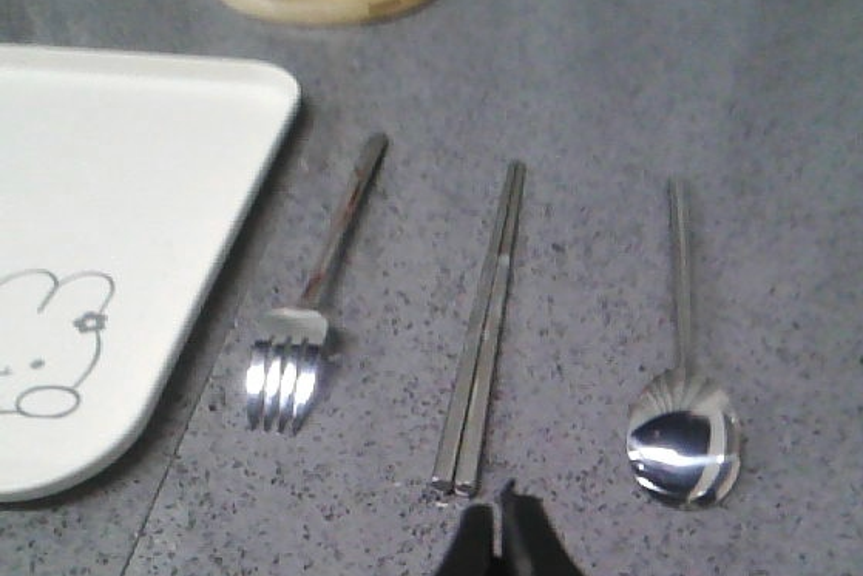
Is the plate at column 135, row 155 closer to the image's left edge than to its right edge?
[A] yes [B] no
[A] yes
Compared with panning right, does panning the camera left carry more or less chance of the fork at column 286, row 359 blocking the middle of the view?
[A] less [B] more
[B] more
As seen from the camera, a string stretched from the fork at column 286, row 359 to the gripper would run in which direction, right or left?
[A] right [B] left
[A] right
